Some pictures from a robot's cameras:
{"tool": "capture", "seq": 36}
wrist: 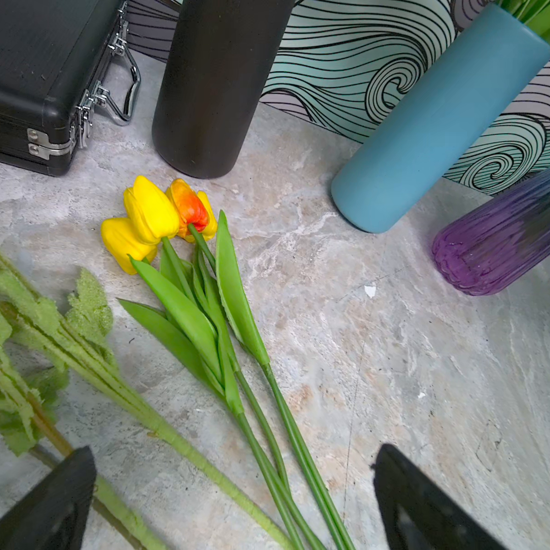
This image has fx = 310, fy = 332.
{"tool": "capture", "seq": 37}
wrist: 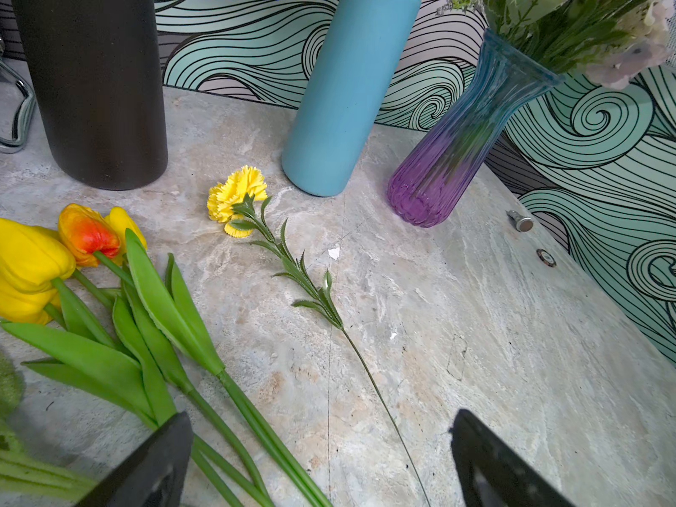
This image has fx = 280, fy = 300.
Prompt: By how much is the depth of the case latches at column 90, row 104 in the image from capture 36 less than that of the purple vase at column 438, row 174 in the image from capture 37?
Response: 4 inches.

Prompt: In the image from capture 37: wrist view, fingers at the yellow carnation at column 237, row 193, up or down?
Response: Up.

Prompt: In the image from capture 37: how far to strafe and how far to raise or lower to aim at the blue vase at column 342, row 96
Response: Right: 1 inch / up: 4 inches.

